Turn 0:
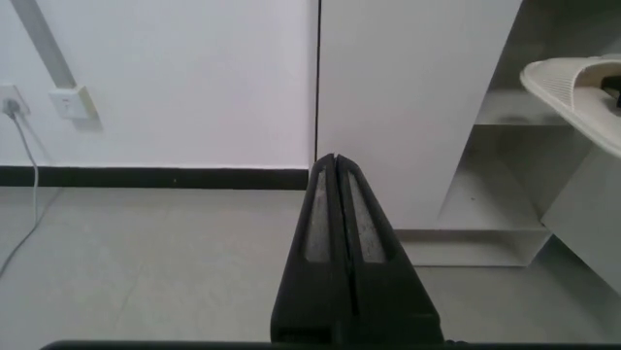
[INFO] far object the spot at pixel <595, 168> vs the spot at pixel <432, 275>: the spot at pixel <432, 275>
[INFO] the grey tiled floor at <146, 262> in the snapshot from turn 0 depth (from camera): 62.4 cm
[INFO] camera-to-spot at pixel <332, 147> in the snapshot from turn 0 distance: 43.3 cm
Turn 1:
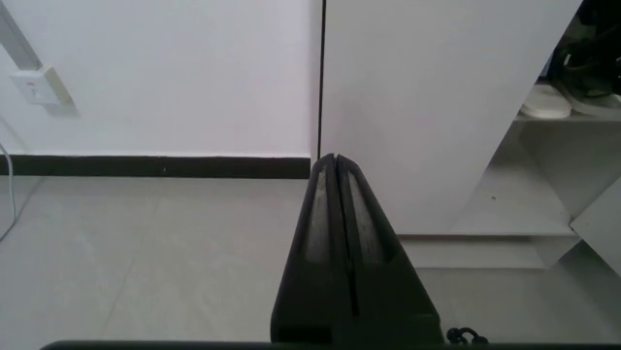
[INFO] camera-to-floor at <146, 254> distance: 58.8 cm
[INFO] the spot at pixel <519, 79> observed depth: 30.1 cm
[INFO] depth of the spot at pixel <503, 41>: 27.6 cm
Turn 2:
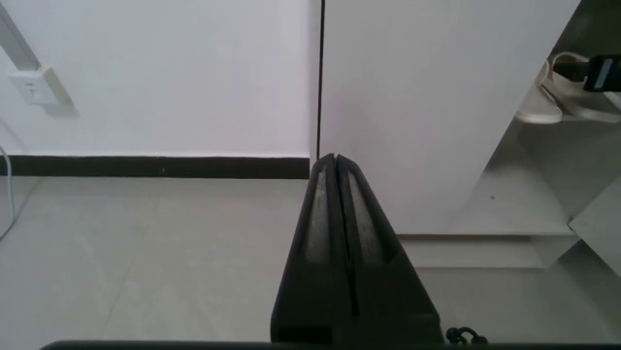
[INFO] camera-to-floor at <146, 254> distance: 58.9 cm
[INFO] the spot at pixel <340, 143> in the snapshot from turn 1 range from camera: 35.3 cm
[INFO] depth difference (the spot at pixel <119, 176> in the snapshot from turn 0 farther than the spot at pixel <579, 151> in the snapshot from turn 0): 25.9 cm
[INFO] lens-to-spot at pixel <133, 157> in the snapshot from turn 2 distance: 66.2 cm
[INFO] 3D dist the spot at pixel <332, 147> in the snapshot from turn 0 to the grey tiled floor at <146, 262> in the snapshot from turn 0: 45.1 cm
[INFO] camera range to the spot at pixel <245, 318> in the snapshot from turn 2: 51.6 cm
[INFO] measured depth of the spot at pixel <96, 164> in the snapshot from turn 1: 67.5 cm
